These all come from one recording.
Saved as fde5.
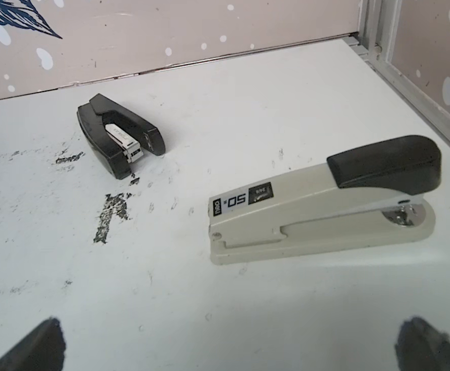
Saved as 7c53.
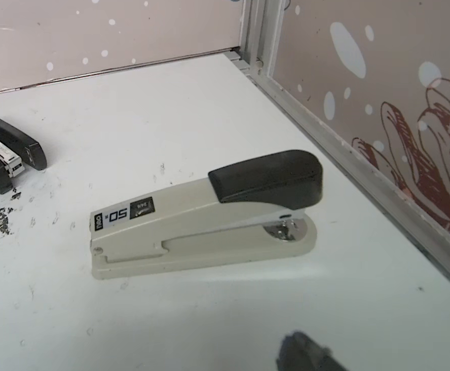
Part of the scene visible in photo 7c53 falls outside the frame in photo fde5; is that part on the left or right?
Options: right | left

right

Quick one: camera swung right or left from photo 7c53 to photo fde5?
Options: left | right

left

